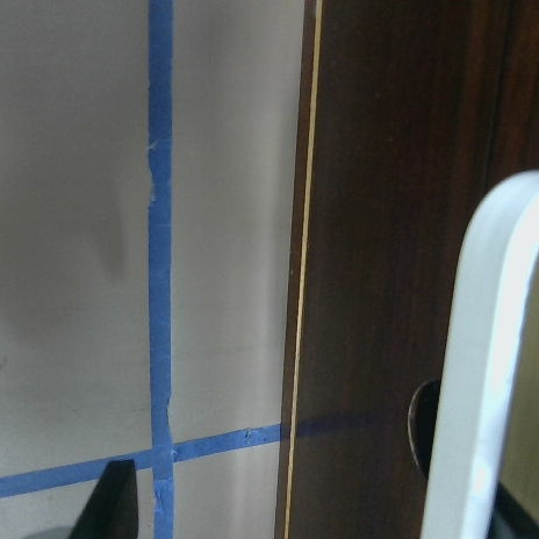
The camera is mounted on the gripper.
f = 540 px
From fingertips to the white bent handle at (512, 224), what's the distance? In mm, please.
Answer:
98 millimeters
